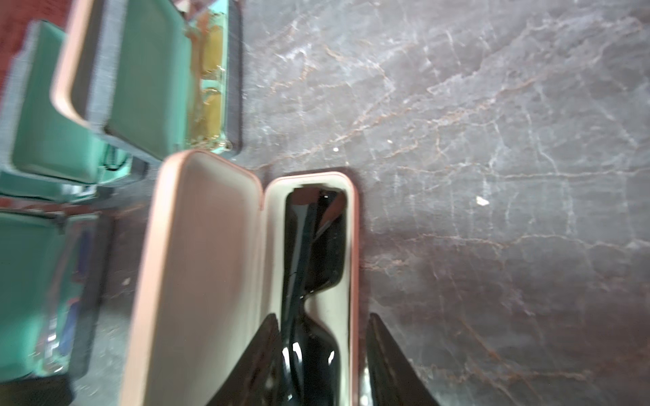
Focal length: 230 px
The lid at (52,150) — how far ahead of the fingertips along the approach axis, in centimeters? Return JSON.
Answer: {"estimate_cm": 17.2}
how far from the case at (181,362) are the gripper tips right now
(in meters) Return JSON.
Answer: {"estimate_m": 0.069}
